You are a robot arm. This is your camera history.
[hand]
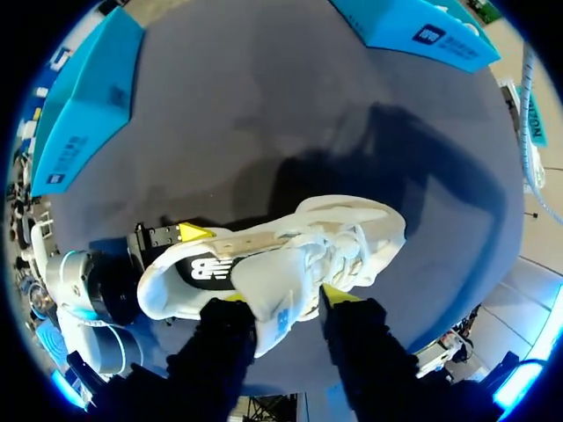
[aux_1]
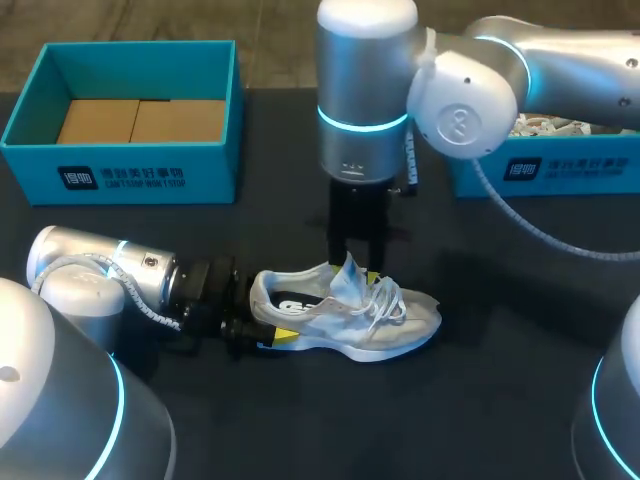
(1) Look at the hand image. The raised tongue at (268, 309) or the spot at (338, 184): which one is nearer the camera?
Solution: I'd say the raised tongue at (268, 309).
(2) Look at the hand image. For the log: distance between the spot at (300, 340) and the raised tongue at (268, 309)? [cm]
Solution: They're about 23.0 cm apart.
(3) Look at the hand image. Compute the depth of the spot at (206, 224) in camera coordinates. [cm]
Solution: 22.0 cm from the camera.
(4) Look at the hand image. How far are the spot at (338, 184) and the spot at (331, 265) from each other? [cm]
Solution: I'd say 11.9 cm.
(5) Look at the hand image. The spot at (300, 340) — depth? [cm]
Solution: The camera is 25.5 cm from the spot at (300, 340).
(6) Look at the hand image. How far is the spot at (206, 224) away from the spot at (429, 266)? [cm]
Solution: I get 35.5 cm.
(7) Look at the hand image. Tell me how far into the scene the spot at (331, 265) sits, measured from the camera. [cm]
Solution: Approximately 13.2 cm.
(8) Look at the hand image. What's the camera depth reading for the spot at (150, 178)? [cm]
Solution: The camera is 20.6 cm from the spot at (150, 178).
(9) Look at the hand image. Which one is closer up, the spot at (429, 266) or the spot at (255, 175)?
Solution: Closer: the spot at (255, 175)
